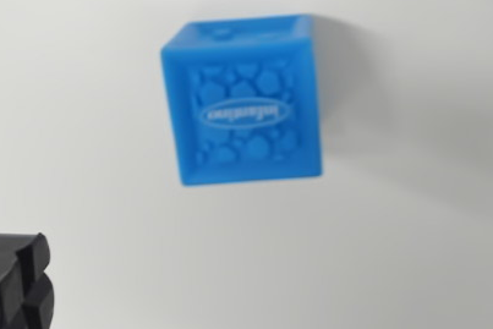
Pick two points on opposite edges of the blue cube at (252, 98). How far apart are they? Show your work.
Real size ~ 5.3 cm
Edges: (170, 105), (316, 94)
Size in pixels = sqrt((316 - 170)**2 + (105 - 94)**2) = 146 px
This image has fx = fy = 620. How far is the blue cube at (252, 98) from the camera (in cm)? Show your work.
Distance = focal length * real size / size in pixels = 620 * 5.3 / 146 = 22.5 cm
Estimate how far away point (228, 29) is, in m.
0.248
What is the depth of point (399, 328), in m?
0.309
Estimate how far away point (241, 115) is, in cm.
22.4
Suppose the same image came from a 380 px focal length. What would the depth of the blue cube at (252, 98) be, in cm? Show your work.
Distance = focal length * real size / size in pixels = 380 * 5.3 / 146 = 13.8 cm
